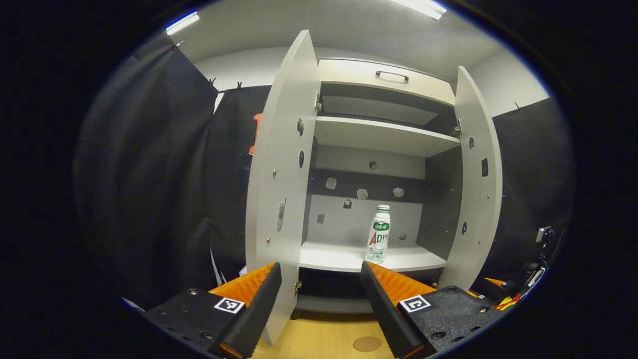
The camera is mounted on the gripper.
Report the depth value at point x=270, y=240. Point x=270, y=240 sits about 20.9 cm away.
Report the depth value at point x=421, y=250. Point x=421, y=250 sits about 52.9 cm away.
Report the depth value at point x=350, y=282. Point x=350, y=282 sits about 56.7 cm away.
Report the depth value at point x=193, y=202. Point x=193, y=202 sits about 75.7 cm away.
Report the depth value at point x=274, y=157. Point x=274, y=157 sits about 20.8 cm away.
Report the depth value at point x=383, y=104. Point x=383, y=104 sits about 55.7 cm away.
